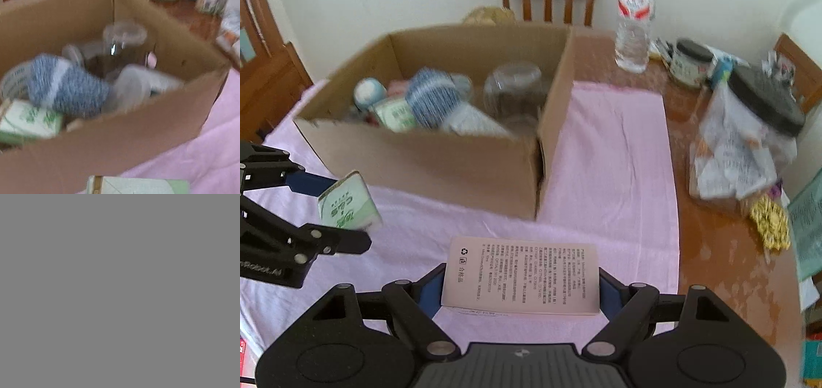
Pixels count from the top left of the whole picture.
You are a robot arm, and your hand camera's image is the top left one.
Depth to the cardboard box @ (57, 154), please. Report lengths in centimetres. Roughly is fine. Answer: 16
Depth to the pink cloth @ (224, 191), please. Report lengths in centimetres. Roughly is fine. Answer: 23
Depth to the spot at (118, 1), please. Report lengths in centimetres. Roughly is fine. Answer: 34
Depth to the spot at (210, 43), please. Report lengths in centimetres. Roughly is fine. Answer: 43
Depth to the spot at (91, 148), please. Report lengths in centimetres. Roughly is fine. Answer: 18
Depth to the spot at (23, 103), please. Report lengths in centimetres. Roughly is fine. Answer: 23
